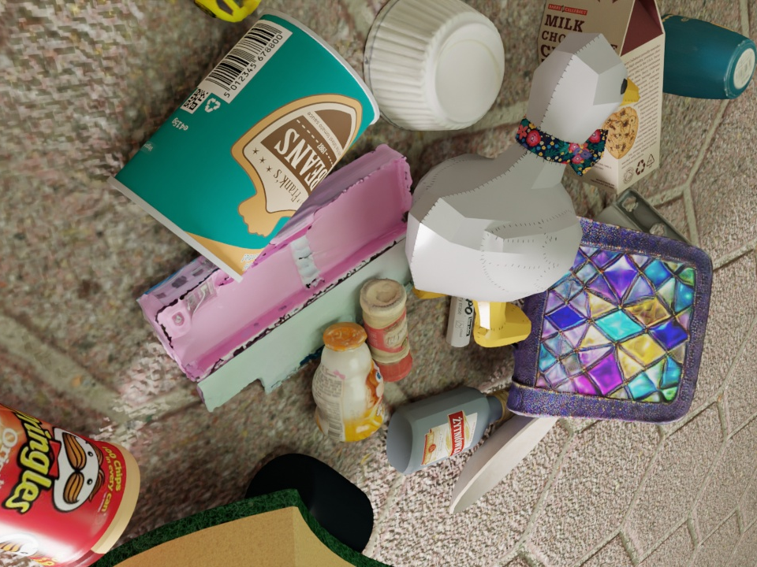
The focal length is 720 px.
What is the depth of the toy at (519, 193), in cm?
59.2
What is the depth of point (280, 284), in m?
0.572
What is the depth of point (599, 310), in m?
0.693
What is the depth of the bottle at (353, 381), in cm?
63.6
